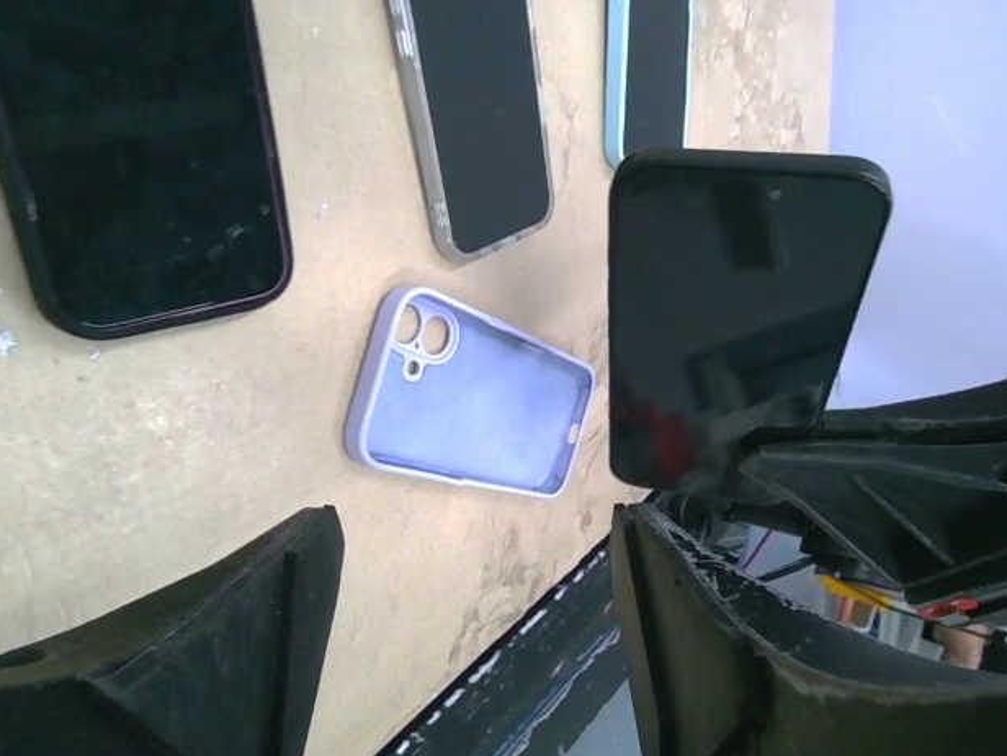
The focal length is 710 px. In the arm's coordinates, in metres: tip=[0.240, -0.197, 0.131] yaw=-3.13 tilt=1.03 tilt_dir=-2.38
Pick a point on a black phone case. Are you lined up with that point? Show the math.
Black phone case: at (44, 290)
Going straight down, the gripper lands at: (191, 424)
Gap right in the picture ~ -0.040 m
Gap up in the picture ~ 0.044 m
Picture right, in the arm's axes = (cos(yaw), sin(yaw)) = (cos(-3.13), sin(-3.13)) = (-1.000, -0.012)
Picture up, in the arm's axes = (-sin(yaw), cos(yaw)) = (0.012, -1.000)
Move = gap right * picture right + gap up * picture up = -0.040 * (-1.000, -0.012) + 0.044 * (0.012, -1.000) = (0.041, -0.044) m
Target = tip + move = (0.240, -0.197) + (0.041, -0.044) = (0.281, -0.241) m
Distance to move = sqrt(0.041**2 + (-0.044)**2) = 0.060 m
Lined up (within 0.02 m)? 0.060 >= 0.02, so no
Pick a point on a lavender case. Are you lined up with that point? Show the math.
Lavender case: at (468, 409)
Going straight down, the gripper lands at: (191, 424)
Gap right in the picture ~ 0.131 m
Gap up in the picture ~ -0.018 m (measured parallel to the ground, though from here the point appears above the landing spot)
Picture right, in the arm's axes = (cos(yaw), sin(yaw)) = (cos(-3.13), sin(-3.13)) = (-1.000, -0.012)
Picture up, in the arm's axes = (-sin(yaw), cos(yaw)) = (0.012, -1.000)
Move = gap right * picture right + gap up * picture up = 0.131 * (-1.000, -0.012) + (-0.018) * (0.012, -1.000) = (-0.131, 0.016) m
Target = tip + move = (0.240, -0.197) + (-0.131, 0.016) = (0.109, -0.181) m
Distance to move = sqrt((-0.131)**2 + 0.016**2) = 0.132 m
Lined up (within 0.02 m)? 0.132 >= 0.02, so no
